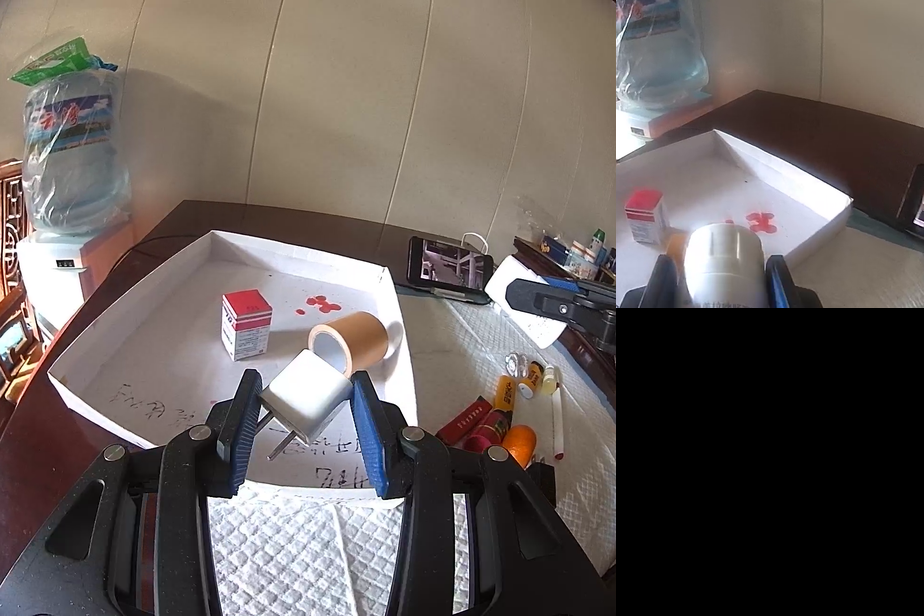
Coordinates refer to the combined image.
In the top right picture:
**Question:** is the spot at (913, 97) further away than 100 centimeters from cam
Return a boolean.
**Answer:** False

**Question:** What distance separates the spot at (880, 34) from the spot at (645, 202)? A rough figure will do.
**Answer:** ~59 centimeters.

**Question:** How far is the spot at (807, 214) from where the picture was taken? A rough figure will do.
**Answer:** ~35 centimeters.

